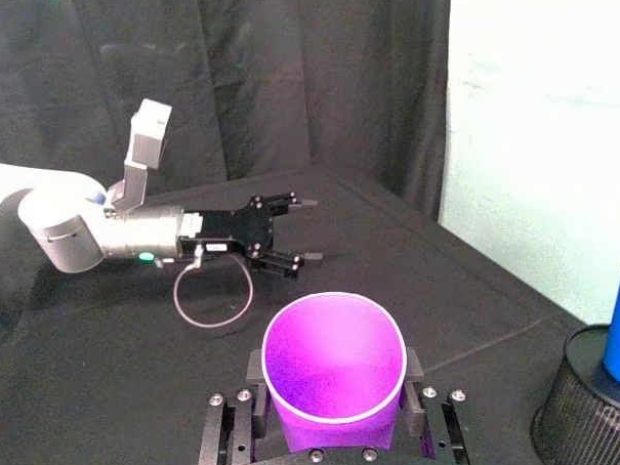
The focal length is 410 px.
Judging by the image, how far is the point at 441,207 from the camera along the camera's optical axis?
1.063 meters

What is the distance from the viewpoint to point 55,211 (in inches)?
15.02

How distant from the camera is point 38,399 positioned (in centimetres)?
38.3

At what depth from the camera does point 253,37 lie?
0.748m

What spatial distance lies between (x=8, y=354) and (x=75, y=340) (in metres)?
0.069

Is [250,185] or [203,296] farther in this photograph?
[250,185]

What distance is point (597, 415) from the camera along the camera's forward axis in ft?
0.861

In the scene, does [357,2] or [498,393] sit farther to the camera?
[357,2]

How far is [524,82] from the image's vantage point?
0.756 m

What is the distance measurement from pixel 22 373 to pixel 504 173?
0.873 m

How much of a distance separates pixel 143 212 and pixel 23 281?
0.581m

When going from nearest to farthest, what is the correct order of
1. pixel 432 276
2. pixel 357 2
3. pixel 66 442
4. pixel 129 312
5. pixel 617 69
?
pixel 66 442
pixel 129 312
pixel 432 276
pixel 617 69
pixel 357 2

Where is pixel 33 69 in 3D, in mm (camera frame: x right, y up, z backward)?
(-448, 265, -640)

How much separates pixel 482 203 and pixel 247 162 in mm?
537

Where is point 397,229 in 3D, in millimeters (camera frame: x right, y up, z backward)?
(137, 4, -640)

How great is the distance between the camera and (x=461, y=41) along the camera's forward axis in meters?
0.874

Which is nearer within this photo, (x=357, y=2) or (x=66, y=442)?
(x=66, y=442)

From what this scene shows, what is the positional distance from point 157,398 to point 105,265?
0.912 ft

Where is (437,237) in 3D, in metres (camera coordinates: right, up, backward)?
(0.193, -0.007, -0.617)

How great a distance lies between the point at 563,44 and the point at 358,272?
0.525 metres

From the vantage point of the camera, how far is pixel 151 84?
2.333 feet

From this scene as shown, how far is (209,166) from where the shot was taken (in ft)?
2.681

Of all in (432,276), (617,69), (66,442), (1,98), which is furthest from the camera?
(1,98)
